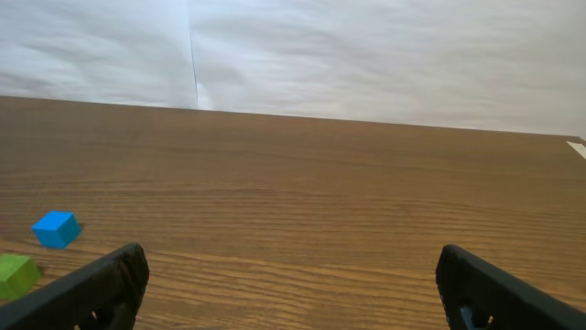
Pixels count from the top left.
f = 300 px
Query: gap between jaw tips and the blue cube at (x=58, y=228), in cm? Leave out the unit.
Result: 31.4
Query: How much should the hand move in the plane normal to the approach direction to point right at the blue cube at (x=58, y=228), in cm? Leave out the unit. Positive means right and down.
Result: (-24.1, +12.4)
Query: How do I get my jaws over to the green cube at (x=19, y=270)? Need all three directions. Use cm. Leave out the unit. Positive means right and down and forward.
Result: (-23.7, +12.6, +10.6)
